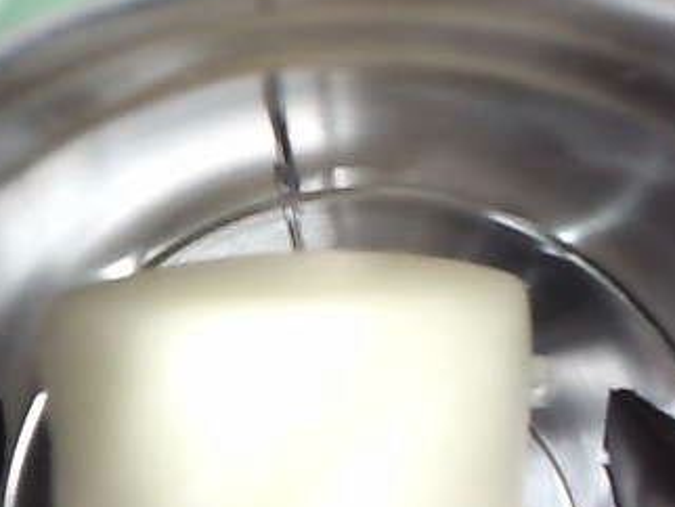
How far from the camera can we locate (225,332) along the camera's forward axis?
9.7 centimetres

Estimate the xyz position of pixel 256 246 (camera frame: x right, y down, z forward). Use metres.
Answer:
(-0.012, -0.001, 0.139)

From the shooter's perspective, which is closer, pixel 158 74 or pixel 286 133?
pixel 158 74

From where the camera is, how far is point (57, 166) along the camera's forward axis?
101 millimetres

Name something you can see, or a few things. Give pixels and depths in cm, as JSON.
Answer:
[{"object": "smooth cream-white oblong bun", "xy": [290, 422], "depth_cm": 9.8}]

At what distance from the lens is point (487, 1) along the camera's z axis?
86mm

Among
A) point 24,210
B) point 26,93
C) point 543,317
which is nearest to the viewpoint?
point 26,93

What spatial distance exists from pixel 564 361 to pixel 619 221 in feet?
0.09

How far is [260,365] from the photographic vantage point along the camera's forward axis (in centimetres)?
9.7

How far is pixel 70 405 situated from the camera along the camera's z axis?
10.7cm

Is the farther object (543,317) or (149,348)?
(543,317)

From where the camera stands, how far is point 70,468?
108 mm

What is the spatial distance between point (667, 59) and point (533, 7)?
0.01 m

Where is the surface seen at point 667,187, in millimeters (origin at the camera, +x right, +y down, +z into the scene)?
(37, -8, 109)

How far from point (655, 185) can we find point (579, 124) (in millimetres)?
12

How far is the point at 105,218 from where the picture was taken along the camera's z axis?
0.381 ft

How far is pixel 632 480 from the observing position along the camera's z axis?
0.378 ft

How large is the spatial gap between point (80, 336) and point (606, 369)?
74 millimetres
